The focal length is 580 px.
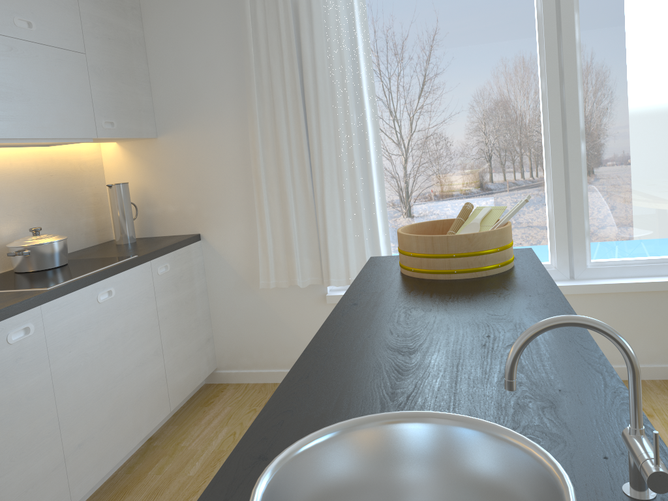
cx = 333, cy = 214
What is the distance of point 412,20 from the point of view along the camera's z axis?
10.5ft

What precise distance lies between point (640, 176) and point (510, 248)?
1.64 meters

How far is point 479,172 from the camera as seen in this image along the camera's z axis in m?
3.22

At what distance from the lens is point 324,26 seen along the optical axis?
3.13 metres

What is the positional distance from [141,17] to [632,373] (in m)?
3.40

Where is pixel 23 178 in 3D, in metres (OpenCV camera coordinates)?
(-1.57, -0.18, 2.93)

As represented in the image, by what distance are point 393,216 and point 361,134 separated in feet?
1.70

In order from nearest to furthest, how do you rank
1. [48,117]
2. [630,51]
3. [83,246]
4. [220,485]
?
[220,485] → [48,117] → [630,51] → [83,246]

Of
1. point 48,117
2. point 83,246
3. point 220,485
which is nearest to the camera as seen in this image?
point 220,485

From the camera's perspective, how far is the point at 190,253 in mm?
3374

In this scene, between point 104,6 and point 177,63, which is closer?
point 104,6

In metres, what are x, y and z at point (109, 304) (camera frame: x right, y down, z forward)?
(-1.00, 0.41, 2.57)

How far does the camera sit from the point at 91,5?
293 centimetres

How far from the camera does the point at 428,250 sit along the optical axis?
1791 mm

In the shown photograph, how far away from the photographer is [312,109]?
3172mm

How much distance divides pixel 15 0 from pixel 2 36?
0.19 meters

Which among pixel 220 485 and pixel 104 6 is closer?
pixel 220 485

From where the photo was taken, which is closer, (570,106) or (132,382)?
(132,382)

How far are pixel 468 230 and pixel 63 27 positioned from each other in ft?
6.89

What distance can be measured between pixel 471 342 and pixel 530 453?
43cm

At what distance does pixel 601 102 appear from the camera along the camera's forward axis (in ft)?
9.99

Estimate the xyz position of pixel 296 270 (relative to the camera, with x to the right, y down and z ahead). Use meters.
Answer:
(-0.21, 0.32, 3.27)

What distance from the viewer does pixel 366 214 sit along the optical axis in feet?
10.6
